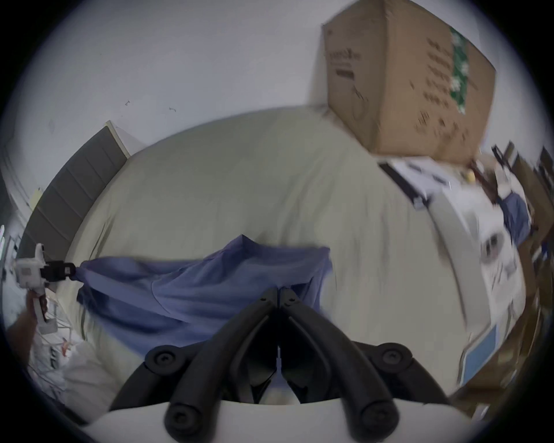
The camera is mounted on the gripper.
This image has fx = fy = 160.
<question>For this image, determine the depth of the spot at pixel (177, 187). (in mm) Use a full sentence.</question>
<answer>The spot at pixel (177, 187) lies at roughly 410 mm from the camera.</answer>
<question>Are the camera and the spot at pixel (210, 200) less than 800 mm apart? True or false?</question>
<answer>true</answer>
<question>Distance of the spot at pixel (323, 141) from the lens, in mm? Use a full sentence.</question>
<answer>In camera coordinates, the spot at pixel (323, 141) has a depth of 452 mm.</answer>
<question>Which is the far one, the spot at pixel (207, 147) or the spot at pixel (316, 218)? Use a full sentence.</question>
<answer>In terms of distance to the camera, between the spot at pixel (207, 147) and the spot at pixel (316, 218) the larger belongs to the spot at pixel (207, 147).</answer>
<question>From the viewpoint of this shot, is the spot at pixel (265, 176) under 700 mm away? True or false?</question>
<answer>true</answer>
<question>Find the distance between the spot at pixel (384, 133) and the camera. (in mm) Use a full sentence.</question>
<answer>The camera sees the spot at pixel (384, 133) at a depth of 345 mm.</answer>
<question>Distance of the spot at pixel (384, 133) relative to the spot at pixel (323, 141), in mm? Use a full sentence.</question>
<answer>Taking depth into account, the spot at pixel (323, 141) and the spot at pixel (384, 133) are 188 mm apart.</answer>
